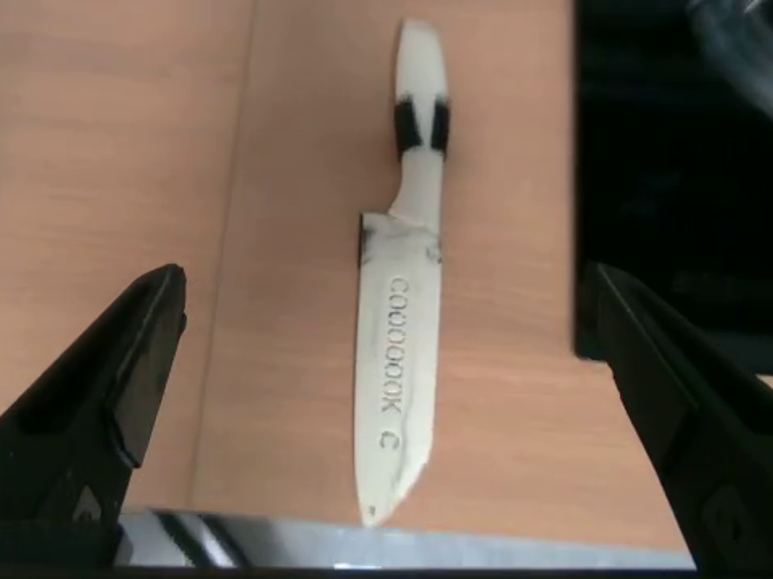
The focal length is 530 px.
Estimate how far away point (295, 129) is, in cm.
33.2
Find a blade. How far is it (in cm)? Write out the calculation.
Location: (401, 251)
Opposite edges: (361, 272), (440, 275)
Span in the image = √((440 - 361)² + (275 - 272)²) = 79 px
Physical span ≈ 4.5 cm
Distance = focal length × physical span / span in the image = 530 × 4.5 / 79 = 30.2 cm
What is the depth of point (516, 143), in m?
0.33
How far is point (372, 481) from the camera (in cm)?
27.9
